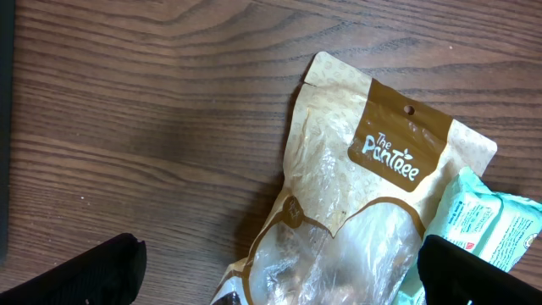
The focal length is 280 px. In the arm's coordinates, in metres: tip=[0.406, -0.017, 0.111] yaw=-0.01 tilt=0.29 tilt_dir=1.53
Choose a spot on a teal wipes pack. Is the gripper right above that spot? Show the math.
Teal wipes pack: at (486, 220)
Where the gripper would land: (268, 172)
Offset right in the picture ≈ 0.143 m
Offset up in the picture ≈ -0.023 m
Picture right, in the arm's axes = (cos(yaw), sin(yaw)) = (cos(-0.01), sin(-0.01)) = (1.000, -0.010)
Picture up, in the arm's axes = (-sin(yaw), cos(yaw)) = (0.010, 1.000)
Move = offset right · picture right + offset up · picture up = 0.143 · (1.000, -0.010) + (-0.023) · (0.010, 1.000) = (0.143, -0.024) m
New position = tip + move = (0.406, -0.017) + (0.143, -0.024) = (0.549, -0.041) m
Length of the move = √(0.143² + (-0.024)²) = 0.145 m
Lined up (within 0.02 m)? 0.145 ≥ 0.02, so no
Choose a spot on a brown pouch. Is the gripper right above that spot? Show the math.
Brown pouch: at (378, 151)
Where the gripper would land: (268, 172)
Offset right in the picture ≈ 0.073 m
Offset up in the picture ≈ 0.022 m
Picture right, in the arm's axes = (cos(yaw), sin(yaw)) = (cos(-0.01), sin(-0.01)) = (1.000, -0.010)
Picture up, in the arm's axes = (-sin(yaw), cos(yaw)) = (0.010, 1.000)
Move = offset right · picture right + offset up · picture up = 0.073 · (1.000, -0.010) + 0.022 · (0.010, 1.000) = (0.073, 0.021) m
New position = tip + move = (0.406, -0.017) + (0.073, 0.021) = (0.479, 0.004) m
Length of the move = √(0.073² + 0.021²) = 0.076 m
Lined up (within 0.02 m)? 0.076 ≥ 0.02, so no
